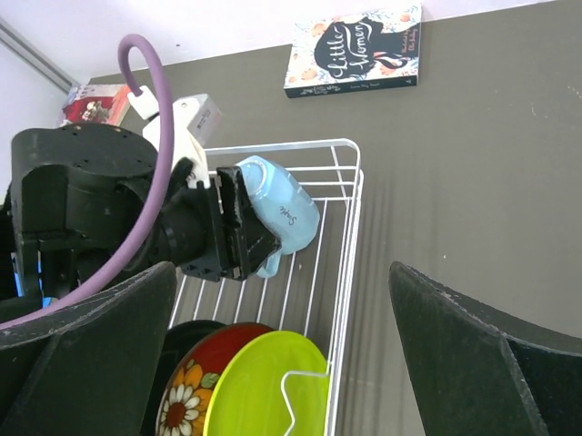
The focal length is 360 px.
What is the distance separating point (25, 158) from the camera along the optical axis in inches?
6.87

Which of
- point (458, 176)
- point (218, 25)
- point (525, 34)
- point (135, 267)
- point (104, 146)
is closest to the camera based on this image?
point (104, 146)

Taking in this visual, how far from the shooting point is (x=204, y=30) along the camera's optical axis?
0.633 m

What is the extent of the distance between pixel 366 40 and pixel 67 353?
0.567 meters

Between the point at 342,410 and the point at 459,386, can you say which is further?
the point at 342,410

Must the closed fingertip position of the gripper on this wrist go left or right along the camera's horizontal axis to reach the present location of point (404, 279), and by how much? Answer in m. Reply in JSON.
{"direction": "right", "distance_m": 0.045}

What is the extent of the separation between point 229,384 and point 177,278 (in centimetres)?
24.9

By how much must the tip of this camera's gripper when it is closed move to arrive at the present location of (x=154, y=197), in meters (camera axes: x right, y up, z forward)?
(-0.074, 0.033, 0.052)

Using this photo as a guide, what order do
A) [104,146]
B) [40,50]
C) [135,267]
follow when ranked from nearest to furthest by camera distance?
[104,146], [135,267], [40,50]

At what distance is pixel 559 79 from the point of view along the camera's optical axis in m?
0.430

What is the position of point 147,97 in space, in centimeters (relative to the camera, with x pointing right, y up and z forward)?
(-11.5, 9.9, 28.5)

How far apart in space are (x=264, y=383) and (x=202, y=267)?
115mm

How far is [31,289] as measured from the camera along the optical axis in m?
0.192

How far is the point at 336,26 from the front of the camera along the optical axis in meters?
0.557

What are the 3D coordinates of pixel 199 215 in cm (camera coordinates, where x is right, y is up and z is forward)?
(-7.4, 0.4, 29.0)

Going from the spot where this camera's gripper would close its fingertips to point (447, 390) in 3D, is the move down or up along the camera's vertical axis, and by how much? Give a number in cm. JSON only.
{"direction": "down", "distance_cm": 2.6}

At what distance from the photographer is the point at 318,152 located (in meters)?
0.507

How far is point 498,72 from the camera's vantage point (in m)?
0.462

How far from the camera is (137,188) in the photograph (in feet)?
0.657

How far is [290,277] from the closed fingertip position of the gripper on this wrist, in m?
0.299

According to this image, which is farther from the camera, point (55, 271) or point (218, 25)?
point (218, 25)

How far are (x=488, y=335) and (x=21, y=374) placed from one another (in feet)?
0.301

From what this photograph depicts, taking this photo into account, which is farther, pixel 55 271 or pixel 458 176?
pixel 458 176

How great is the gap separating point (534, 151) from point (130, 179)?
427mm

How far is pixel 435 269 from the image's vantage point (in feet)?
1.281

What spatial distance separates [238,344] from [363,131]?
328 millimetres

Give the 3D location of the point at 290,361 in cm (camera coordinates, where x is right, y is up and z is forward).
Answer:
(0.0, -13.1, 33.2)
